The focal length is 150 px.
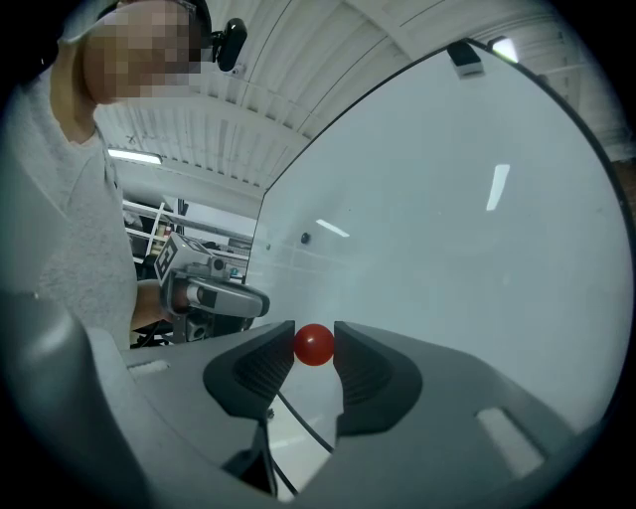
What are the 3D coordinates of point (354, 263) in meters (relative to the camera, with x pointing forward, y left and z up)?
(0.239, -0.059, -0.020)

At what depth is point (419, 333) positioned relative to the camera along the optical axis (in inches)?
5.40

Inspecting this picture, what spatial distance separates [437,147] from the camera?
0.152 meters

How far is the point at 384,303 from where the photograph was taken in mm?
183

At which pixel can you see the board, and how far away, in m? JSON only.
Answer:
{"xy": [446, 220], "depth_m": 0.140}

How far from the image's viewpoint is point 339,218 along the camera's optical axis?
0.963 ft

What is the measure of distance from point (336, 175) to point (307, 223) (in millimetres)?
141

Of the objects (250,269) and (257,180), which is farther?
(257,180)

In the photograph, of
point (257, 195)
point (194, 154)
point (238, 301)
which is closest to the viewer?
point (238, 301)

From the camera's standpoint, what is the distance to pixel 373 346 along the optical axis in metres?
0.064

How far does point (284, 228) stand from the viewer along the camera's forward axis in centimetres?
52.4

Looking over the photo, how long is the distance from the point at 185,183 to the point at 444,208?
323.5cm

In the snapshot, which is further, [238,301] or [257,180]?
[257,180]

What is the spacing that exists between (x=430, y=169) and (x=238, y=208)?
3087 millimetres

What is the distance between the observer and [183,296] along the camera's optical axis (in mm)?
132

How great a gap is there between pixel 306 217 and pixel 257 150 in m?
1.873

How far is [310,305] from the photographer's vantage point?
30.6 centimetres

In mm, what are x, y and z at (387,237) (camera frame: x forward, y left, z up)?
(202, -98, 21)
